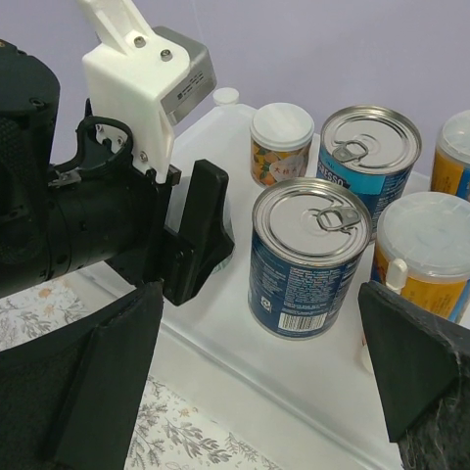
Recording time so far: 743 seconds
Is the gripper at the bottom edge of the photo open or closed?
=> The gripper is open.
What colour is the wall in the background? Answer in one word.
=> Purple
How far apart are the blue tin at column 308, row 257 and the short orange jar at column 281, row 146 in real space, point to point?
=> Approx. 0.161 meters
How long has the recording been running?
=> 743 seconds
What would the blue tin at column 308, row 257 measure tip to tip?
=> Approx. 0.131 meters
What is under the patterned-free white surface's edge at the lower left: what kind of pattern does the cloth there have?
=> A floral pattern
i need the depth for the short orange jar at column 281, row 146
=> Approx. 0.378 meters
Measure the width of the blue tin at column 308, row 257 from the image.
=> Approx. 0.078 meters
